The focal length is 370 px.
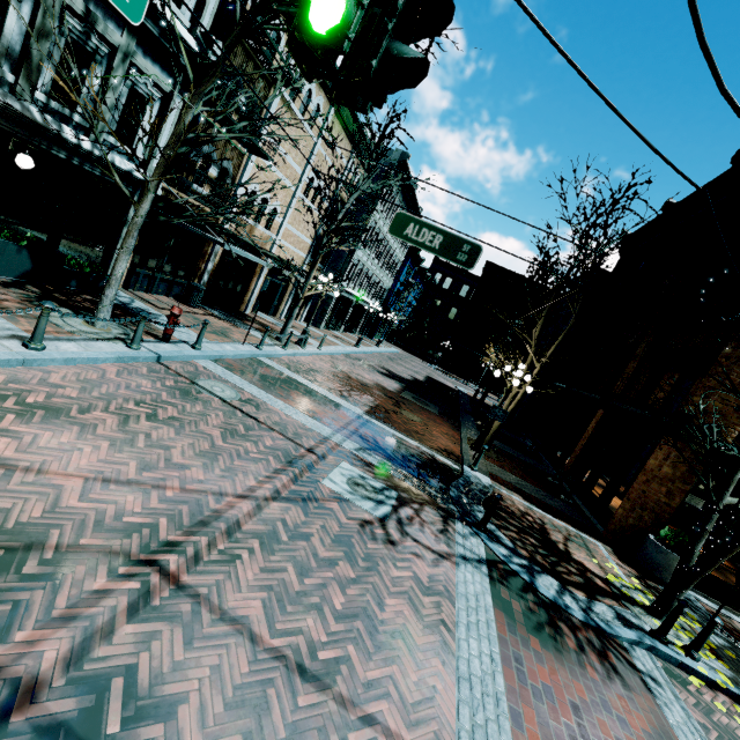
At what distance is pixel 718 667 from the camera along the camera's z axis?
6762mm

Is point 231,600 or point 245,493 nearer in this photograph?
point 231,600

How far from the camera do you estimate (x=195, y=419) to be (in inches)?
268

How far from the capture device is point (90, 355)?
6895 mm

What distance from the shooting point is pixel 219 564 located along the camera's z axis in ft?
13.3

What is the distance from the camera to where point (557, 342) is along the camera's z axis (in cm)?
1320

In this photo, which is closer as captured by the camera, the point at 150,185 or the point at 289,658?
the point at 289,658

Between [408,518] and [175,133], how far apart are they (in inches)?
358

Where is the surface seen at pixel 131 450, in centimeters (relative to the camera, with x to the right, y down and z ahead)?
(-332, 112, 515)

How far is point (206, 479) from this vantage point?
209 inches

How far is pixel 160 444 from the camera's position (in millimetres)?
5582

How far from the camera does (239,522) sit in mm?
4812

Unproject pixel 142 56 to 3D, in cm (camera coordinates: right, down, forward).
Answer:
(-583, -806, 950)

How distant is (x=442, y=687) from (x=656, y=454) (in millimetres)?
10179

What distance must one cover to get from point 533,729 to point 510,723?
0.30 meters

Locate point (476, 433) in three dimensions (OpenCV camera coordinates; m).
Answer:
(5.08, 2.99, 17.56)

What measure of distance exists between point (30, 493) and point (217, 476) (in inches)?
83.2

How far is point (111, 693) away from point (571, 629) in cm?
640

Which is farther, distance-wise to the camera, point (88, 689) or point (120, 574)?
point (120, 574)

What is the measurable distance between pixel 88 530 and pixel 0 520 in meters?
0.68

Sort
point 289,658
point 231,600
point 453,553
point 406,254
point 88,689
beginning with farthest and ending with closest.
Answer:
point 406,254, point 453,553, point 231,600, point 289,658, point 88,689

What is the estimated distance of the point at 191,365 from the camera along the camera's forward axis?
918 cm

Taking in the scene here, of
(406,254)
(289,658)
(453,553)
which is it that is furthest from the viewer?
(406,254)
